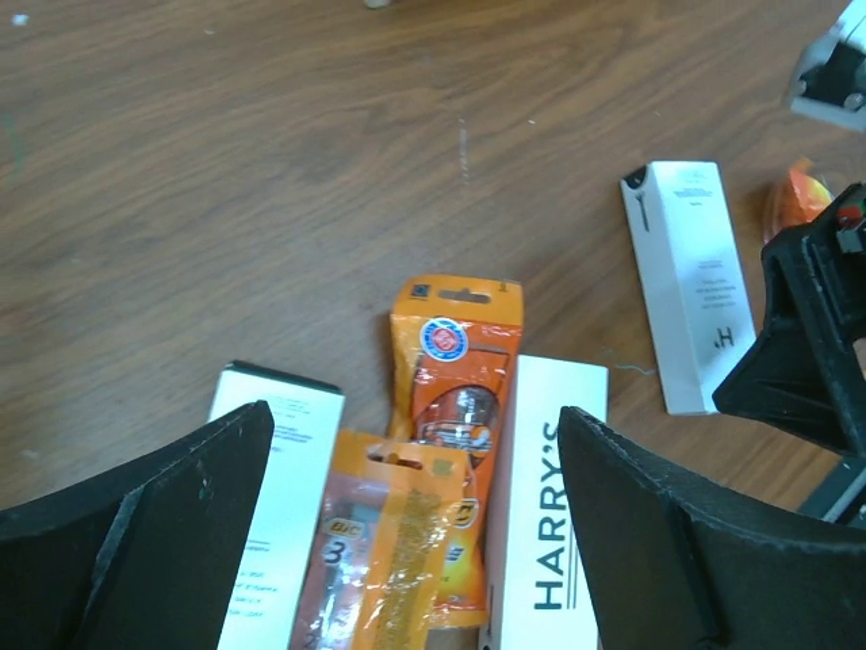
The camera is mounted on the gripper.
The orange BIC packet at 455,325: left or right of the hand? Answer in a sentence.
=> With respect to the fingers, the orange BIC packet at 455,325 is located on the right.
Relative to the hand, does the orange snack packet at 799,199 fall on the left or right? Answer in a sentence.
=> In the photo, the orange snack packet at 799,199 is found to the right of the gripper.
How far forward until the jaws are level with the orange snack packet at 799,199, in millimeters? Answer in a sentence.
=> In the gripper's forward direction, the gap from the tips to the orange snack packet at 799,199 measures 243 millimeters.
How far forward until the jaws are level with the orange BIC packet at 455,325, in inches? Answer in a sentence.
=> Projected onto the approach axis, the distance from the fingertips to the orange BIC packet at 455,325 comes to 4.2 inches.
